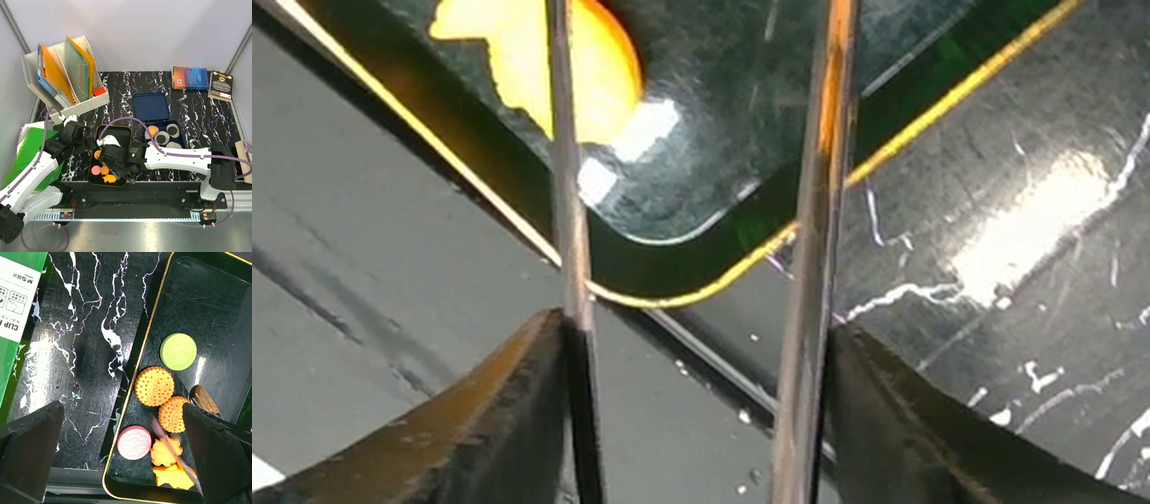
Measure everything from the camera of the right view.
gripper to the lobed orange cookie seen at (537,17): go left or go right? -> left
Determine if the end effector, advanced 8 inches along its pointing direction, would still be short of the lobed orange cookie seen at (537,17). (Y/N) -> N.
